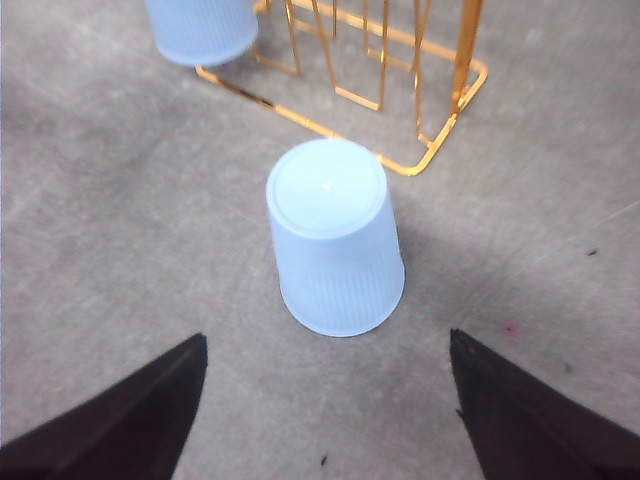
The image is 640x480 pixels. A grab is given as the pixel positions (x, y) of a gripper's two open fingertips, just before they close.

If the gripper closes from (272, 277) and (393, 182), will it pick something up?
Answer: Yes

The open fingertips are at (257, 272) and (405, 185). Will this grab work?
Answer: Yes

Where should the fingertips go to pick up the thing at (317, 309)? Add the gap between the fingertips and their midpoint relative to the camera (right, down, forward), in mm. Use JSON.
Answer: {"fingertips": [[255, 247], [411, 218]], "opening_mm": 80, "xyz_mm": [2, -3, 228]}

